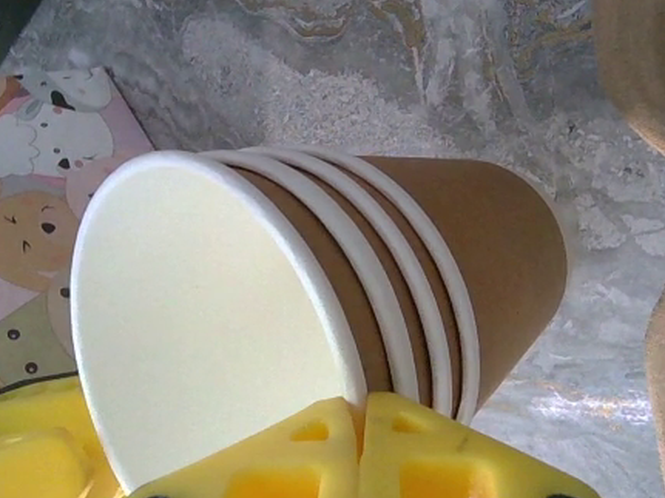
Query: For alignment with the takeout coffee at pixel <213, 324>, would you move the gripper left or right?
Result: left
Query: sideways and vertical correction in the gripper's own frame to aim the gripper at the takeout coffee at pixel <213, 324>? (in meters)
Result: left 0.037 m; down 0.024 m
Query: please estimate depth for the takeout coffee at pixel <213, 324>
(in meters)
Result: approx. 0.157 m
